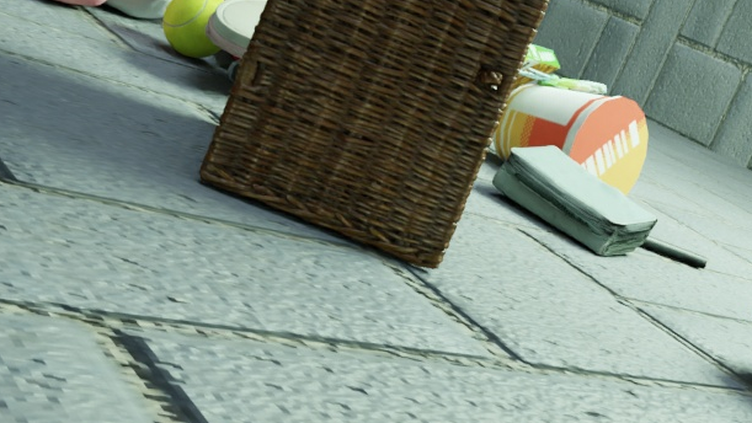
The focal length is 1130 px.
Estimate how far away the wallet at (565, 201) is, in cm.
102.9
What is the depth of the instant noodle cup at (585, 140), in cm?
120.8
